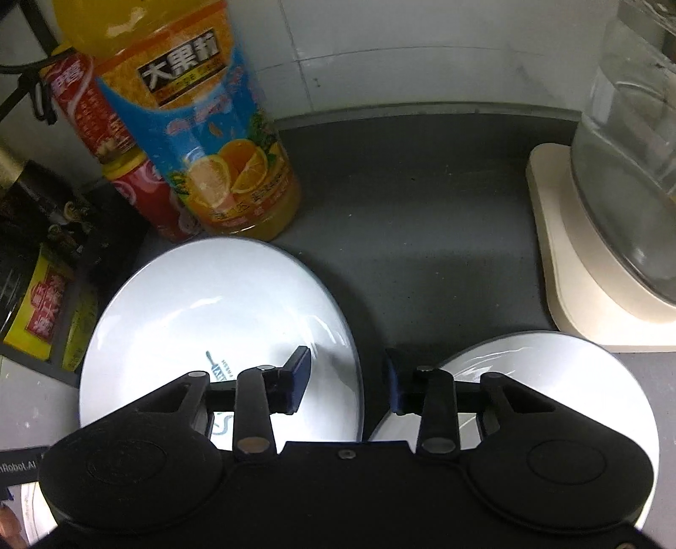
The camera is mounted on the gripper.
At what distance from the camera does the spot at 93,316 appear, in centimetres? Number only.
18.8
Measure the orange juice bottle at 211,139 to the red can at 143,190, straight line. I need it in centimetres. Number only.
8.9
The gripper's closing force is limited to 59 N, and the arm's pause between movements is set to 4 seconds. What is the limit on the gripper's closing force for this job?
The gripper's closing force is limited to 59 N.
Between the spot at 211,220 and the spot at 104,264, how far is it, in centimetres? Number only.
11.7
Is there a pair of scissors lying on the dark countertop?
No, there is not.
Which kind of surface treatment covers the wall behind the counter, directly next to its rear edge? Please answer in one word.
Tiles
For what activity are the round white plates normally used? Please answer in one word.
Dining
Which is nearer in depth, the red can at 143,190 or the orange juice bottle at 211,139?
orange juice bottle
